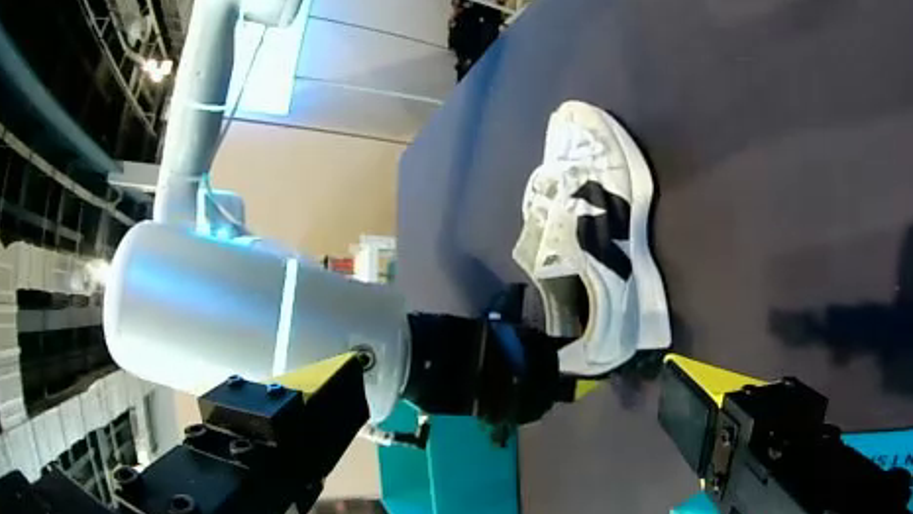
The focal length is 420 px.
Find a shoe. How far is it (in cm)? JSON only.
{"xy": [584, 250], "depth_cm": 35.8}
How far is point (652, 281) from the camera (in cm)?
37.3
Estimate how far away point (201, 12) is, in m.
0.438
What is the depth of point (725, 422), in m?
0.072
